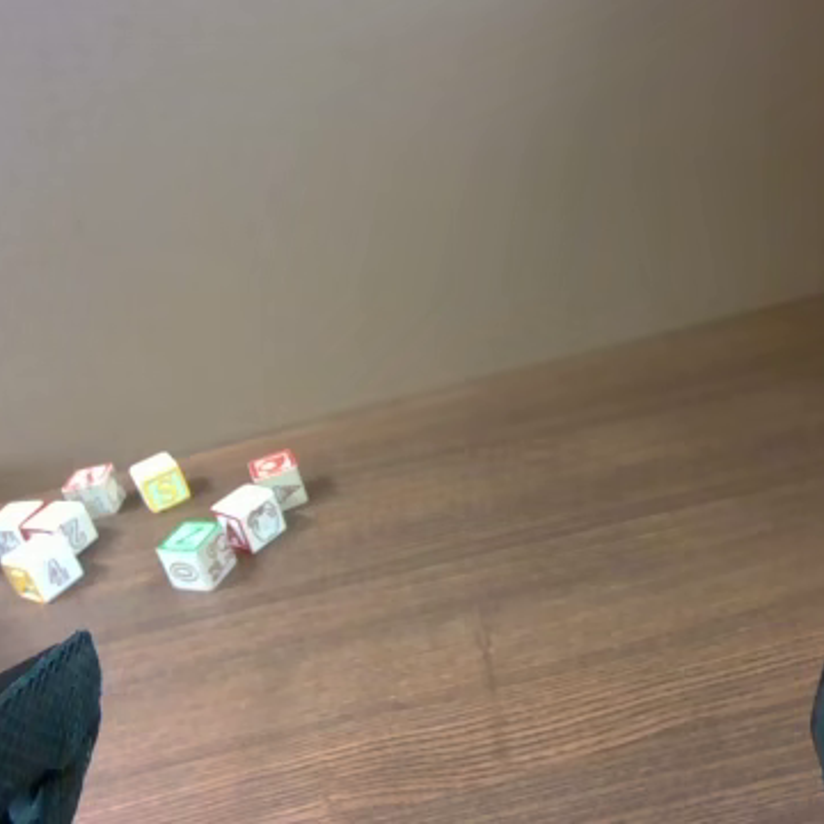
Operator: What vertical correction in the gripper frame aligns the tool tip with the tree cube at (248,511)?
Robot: 17.6 centimetres down.
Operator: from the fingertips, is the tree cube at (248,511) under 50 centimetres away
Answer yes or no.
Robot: Yes.
